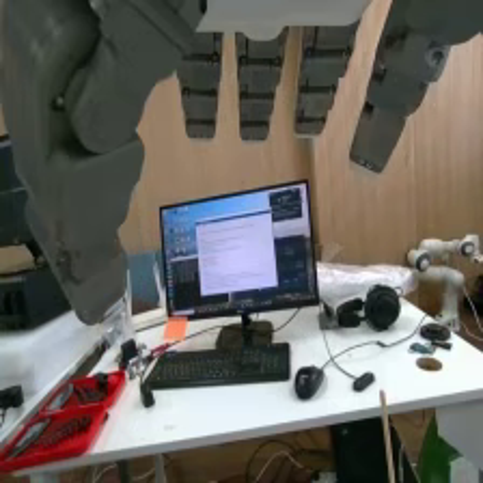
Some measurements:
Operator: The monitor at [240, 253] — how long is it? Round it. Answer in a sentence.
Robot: The longest measurement of the monitor at [240, 253] is around 21 inches.
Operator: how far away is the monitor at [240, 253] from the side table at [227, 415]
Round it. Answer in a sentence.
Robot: Between the side table at [227, 415] and the monitor at [240, 253], the distance is 17 inches.
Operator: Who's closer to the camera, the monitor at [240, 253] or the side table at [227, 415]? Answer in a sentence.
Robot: Checking the monitor at [240, 253] against the side table at [227, 415], the one with less depth is the side table.
